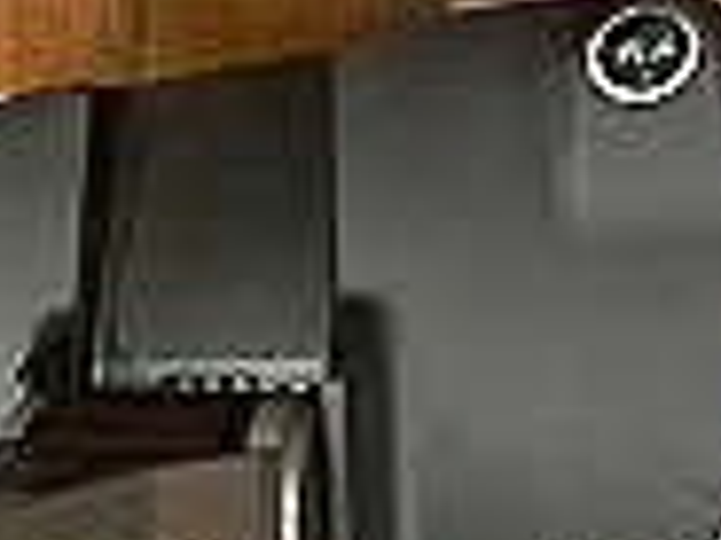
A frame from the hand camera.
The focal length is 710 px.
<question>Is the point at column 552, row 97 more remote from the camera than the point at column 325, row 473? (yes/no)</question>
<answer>Yes</answer>
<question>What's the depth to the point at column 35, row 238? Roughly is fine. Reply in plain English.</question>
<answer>Roughly 19in from the viewpoint.</answer>
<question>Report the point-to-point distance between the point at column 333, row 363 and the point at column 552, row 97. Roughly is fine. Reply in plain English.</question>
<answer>8in or so.</answer>
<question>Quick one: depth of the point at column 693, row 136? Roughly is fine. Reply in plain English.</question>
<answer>16in.</answer>
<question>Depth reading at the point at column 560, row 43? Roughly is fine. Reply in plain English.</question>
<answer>17in.</answer>
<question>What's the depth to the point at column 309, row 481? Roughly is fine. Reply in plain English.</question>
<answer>It's roughly 14in from the lens.</answer>
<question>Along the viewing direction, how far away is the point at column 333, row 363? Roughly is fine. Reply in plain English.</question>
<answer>The point at column 333, row 363 sits about 16in away.</answer>
